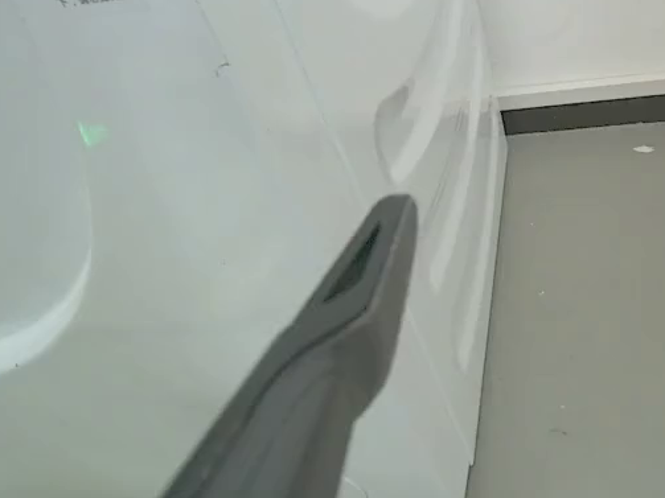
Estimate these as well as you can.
Pixel <384, 42> sits 399mm from the camera.
Out of pixel <159, 168> and pixel <366, 74>, closest to the camera is pixel <159, 168>.
The depth of pixel <458, 209> is 549mm.
Of pixel <274, 217> and pixel <426, 396>, the shallower in depth is pixel <274, 217>.
Looking through the camera, pixel <259, 245> is about 310mm away.
